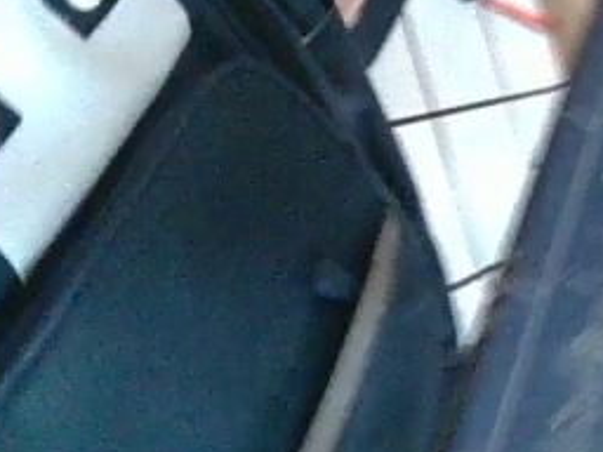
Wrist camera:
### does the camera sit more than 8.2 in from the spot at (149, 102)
yes

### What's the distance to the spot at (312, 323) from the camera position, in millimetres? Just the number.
349

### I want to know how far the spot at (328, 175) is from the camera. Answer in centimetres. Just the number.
36.2

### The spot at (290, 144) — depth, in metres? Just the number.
0.349

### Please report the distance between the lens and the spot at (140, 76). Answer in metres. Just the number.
0.312

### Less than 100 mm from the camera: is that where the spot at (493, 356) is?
no

